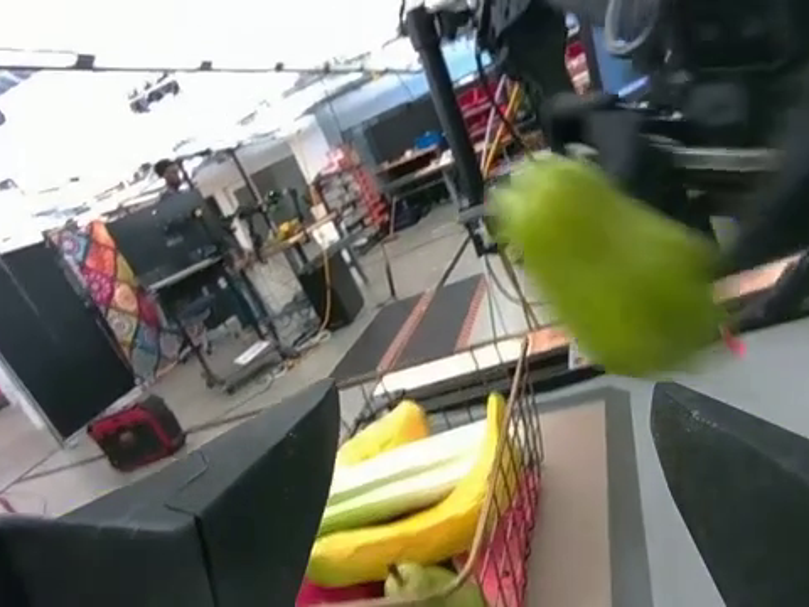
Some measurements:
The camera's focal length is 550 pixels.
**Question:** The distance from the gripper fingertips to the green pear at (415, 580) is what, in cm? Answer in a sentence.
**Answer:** Right now, the green pear at (415, 580) is 25.8 centimetres from the gripper tips.

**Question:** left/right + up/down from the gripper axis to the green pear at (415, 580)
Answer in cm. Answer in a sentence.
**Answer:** The sideways and vertical offset from the gripper's axis to the green pear at (415, 580) is 3.0 centimetres left and 20.7 centimetres down.

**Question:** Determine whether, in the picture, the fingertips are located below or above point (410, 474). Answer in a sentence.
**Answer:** In the picture, the fingertips are above point (410, 474).

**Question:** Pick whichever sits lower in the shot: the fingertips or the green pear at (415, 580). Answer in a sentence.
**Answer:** In the shot, the green pear at (415, 580) appears lower than the fingertips.

